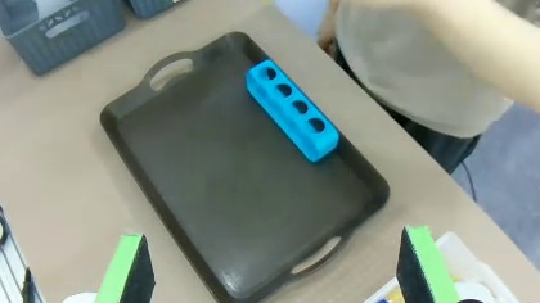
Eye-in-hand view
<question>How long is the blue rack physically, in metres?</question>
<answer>0.178 m</answer>
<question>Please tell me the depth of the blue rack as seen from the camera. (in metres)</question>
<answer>0.671 m</answer>
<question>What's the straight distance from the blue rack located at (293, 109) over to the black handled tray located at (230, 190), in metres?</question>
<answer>0.149 m</answer>
